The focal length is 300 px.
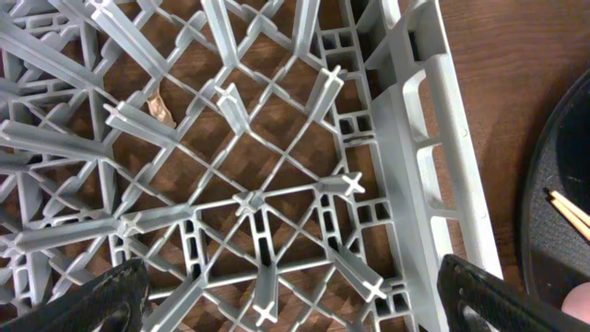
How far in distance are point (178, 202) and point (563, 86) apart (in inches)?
13.36

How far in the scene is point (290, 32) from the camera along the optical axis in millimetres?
246

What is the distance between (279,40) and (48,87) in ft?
0.575

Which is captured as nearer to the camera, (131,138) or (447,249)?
(447,249)

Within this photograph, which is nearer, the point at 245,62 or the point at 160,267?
the point at 160,267

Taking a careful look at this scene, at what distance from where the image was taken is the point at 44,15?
222 mm

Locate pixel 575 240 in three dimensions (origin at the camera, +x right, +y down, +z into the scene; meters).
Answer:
(0.229, 0.060, 0.243)

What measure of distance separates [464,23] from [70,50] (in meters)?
0.326

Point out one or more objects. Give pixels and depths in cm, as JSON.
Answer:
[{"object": "small brown scrap", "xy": [162, 110], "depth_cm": 23.4}]

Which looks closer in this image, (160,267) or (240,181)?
(160,267)

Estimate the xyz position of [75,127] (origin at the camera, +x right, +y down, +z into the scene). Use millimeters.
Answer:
(-171, -30, 229)

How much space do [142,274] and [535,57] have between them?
0.333m

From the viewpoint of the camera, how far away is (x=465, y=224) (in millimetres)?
143

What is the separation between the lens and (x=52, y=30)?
22.1 centimetres

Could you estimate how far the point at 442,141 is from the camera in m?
0.150

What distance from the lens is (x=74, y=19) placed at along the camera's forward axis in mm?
221

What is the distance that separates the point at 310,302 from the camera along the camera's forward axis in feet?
0.671

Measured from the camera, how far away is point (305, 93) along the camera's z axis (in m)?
0.242
